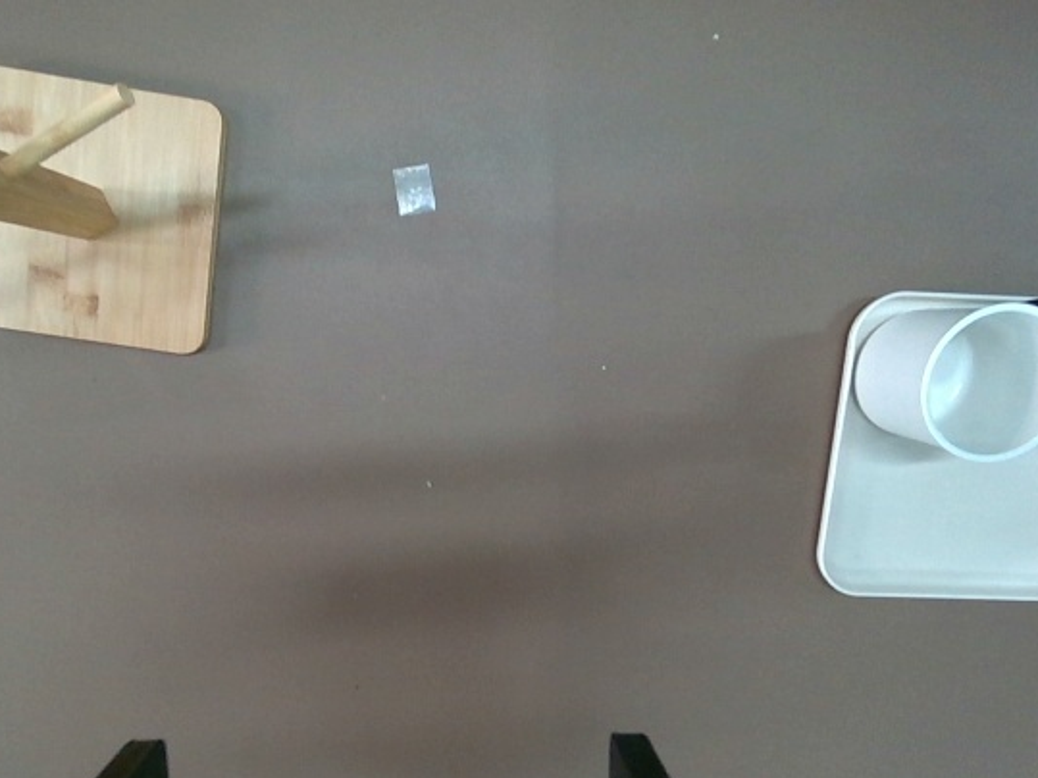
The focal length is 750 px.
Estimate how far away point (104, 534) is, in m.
0.525
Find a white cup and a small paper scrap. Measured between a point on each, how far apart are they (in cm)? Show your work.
White cup: at (956, 380), depth ≈ 52.8 cm
Small paper scrap: at (416, 197), depth ≈ 48.7 cm
Offset in the image plane ≈ 40.0 cm
Depth offset = 52.8 - 48.7 = 4.1 cm
Distance = sqrt(offset in the image plane^2 + depth offset^2) = sqrt(40.0^2 + 4.1^2) = 40.2 cm
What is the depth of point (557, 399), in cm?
51.7
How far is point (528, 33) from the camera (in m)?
0.470
